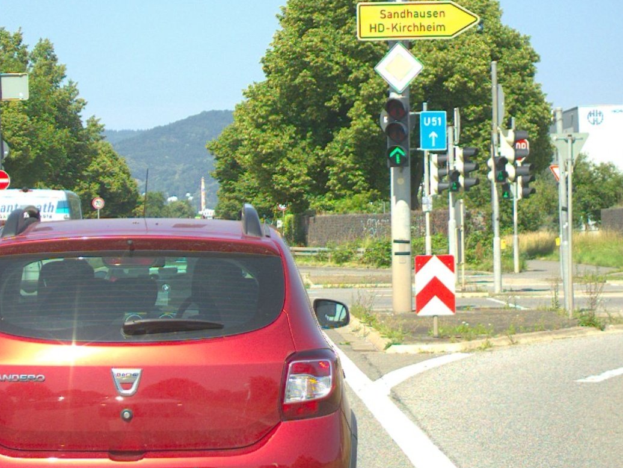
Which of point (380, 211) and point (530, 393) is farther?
point (380, 211)

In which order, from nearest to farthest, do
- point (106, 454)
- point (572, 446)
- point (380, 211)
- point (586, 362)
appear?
point (106, 454) → point (572, 446) → point (586, 362) → point (380, 211)

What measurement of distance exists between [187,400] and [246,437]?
252mm

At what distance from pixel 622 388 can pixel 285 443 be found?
40.9 feet

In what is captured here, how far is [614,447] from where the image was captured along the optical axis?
14.4m

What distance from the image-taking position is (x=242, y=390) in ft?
24.0

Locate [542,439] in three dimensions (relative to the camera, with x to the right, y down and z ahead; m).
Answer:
(1.66, 1.47, 14.92)

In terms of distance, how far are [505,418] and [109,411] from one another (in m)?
9.55

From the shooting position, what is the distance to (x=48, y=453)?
725 cm

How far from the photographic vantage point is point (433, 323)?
3034 centimetres

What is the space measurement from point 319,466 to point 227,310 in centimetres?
65

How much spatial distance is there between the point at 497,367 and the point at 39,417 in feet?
50.2

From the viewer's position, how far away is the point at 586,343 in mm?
26260

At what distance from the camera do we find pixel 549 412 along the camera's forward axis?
55.9ft

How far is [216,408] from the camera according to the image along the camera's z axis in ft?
23.9

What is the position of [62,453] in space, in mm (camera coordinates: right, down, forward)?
(-879, 772, 7254)

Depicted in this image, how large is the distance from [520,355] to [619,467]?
10995mm

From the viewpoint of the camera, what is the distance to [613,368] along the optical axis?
22.2 meters

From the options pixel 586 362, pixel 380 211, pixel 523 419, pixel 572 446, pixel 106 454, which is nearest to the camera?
pixel 106 454

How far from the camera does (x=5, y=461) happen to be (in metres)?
7.27

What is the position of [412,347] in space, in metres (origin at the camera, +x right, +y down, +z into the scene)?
(1.21, 1.36, 24.90)

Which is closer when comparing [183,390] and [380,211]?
[183,390]

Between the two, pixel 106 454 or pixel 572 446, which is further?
pixel 572 446
